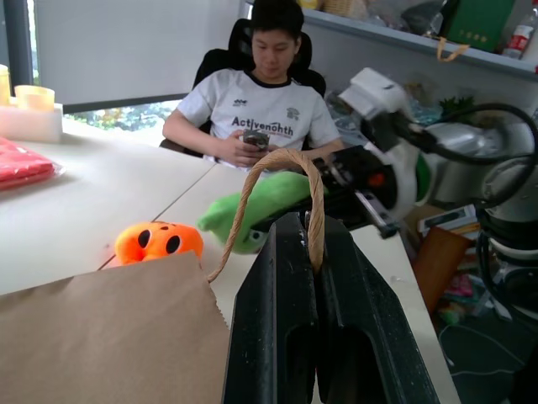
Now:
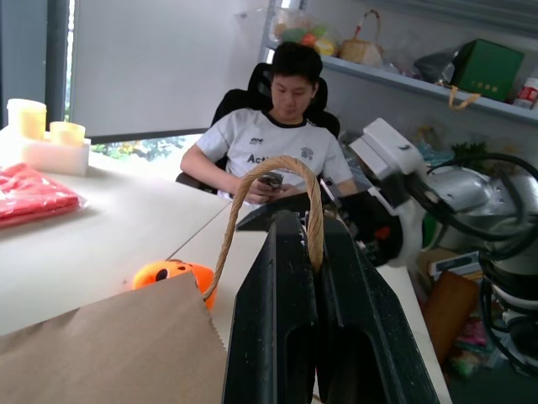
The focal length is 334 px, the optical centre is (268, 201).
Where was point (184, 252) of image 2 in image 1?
[168, 214]
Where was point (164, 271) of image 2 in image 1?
[146, 232]
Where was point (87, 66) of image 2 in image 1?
[52, 26]
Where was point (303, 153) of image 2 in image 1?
[288, 114]
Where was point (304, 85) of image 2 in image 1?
[286, 40]
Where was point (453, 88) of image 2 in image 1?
[441, 40]
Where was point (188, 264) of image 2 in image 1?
[171, 224]
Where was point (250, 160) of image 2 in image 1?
[235, 123]
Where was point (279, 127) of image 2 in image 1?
[263, 87]
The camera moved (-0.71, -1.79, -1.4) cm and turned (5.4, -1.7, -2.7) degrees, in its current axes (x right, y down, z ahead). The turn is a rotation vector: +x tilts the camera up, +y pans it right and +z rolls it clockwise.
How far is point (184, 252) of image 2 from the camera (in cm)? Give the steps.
In image 1: (168, 214)
Lens distortion: small
Without the rotation = (168, 214) rotated by (-5.4, 1.7, 2.7) degrees = (177, 241)
Parallax in y = 241 - 252 = -11 px
Pixels from centre = 241 - 201 = 40 px
Depth = (focal length * move down - pixels from centre * move ahead) / parallax = (334 * (-1.79) - 40 * (-1.4)) / (-11) = (-597.86 - (-56)) / (-11) = -541.86 / (-11) = 49.3 cm
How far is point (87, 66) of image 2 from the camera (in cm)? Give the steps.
In image 1: (52, 26)
Lens distortion: small
Without the rotation = (52, 26) rotated by (-5.4, 1.7, 2.7) degrees = (82, 58)
Parallax in y = 58 - 66 = -8 px, too small to triangulate
Estimated depth ≈ 90.6 cm
